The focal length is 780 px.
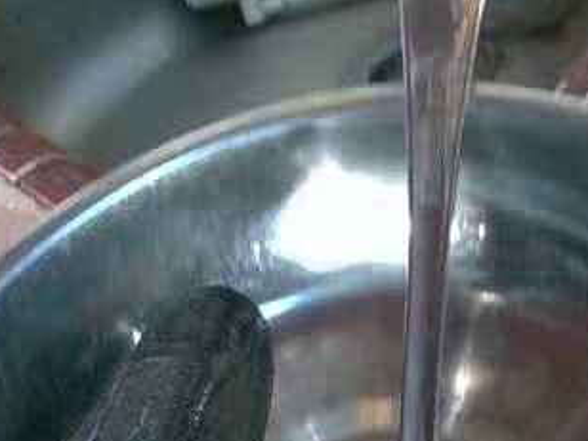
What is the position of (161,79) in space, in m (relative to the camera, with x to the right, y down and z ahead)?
(-0.075, -0.081, 0.459)

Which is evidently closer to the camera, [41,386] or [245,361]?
[245,361]

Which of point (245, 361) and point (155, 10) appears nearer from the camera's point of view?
point (245, 361)

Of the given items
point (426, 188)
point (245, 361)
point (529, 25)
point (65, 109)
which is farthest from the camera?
point (65, 109)

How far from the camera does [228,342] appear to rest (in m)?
0.090

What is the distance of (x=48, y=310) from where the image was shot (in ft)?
0.432

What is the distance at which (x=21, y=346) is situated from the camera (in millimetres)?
130

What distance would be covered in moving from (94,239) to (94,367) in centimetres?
2.2

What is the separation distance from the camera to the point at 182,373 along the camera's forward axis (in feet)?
0.250

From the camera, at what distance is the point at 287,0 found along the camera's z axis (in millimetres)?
457

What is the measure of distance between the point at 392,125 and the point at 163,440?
74mm

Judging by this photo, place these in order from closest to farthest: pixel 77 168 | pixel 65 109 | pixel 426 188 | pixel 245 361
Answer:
pixel 245 361 → pixel 426 188 → pixel 77 168 → pixel 65 109

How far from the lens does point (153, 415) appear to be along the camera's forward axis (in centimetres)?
6.9

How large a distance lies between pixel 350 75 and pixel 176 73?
10.3 cm

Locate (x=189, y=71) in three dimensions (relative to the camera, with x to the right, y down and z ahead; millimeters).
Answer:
(-59, -86, 460)

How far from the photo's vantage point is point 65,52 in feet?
1.412

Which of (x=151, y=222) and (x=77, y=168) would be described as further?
(x=77, y=168)

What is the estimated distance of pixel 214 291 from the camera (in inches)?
4.38

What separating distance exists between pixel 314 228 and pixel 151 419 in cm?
7.2

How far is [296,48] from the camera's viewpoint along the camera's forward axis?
0.450 meters

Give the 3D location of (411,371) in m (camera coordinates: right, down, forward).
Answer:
(0.019, 0.024, 0.120)

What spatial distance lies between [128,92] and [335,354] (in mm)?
343
